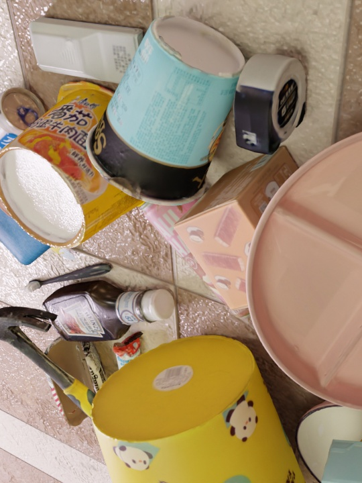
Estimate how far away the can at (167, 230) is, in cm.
59.2
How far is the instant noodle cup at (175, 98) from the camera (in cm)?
49.6
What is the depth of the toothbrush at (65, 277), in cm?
79.3
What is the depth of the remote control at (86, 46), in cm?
55.5
